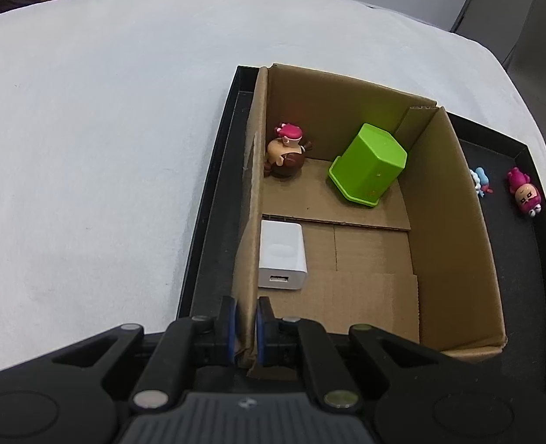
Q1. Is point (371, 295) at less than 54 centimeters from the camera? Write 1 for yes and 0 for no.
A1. 1

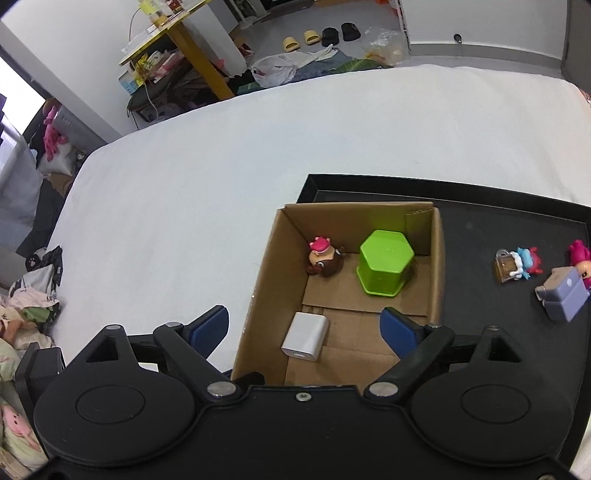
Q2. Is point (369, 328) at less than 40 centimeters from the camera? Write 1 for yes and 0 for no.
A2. 1

